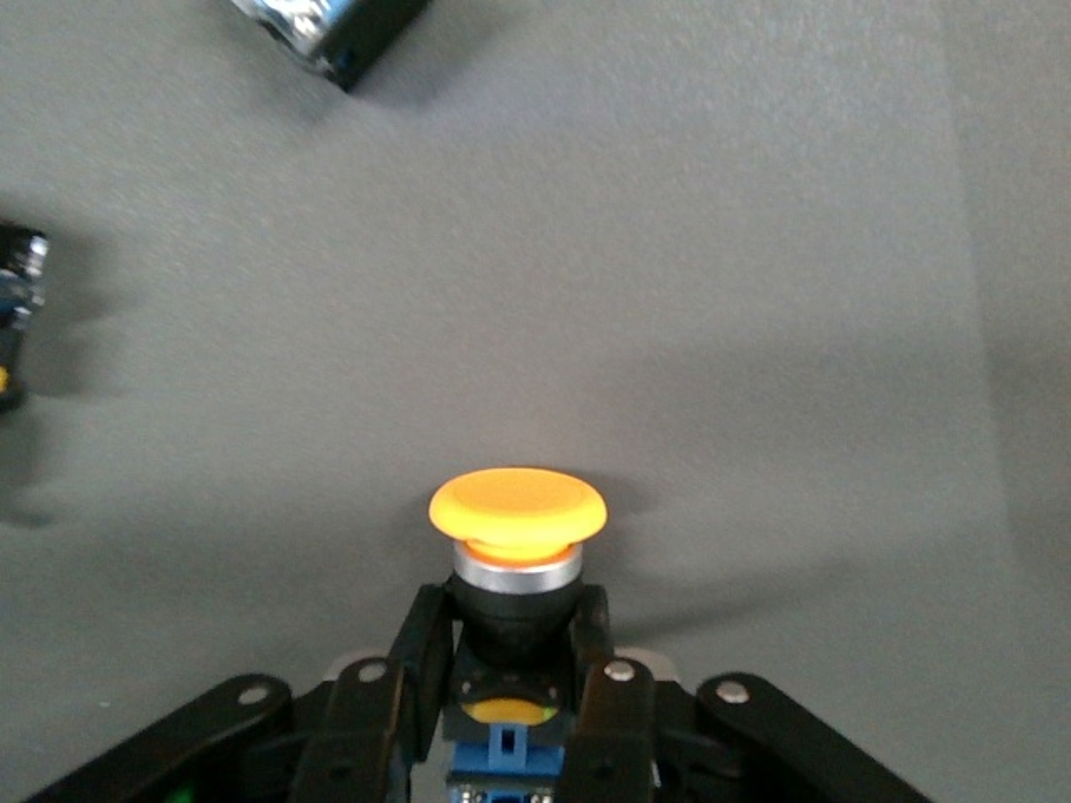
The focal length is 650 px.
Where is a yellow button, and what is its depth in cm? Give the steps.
Position in the image: (519, 517)
Edges: (431, 509), (604, 522)
Size in pixels = sqrt((604 - 431)**2 + (522 - 509)**2) = 173 px
True size ~ 3.8 cm
Distance = focal length * true size / size in pixels = 650 * 3.8 / 173 = 14.3 cm
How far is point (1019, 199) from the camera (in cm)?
15.5
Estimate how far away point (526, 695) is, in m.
0.135
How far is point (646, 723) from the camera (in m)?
0.101
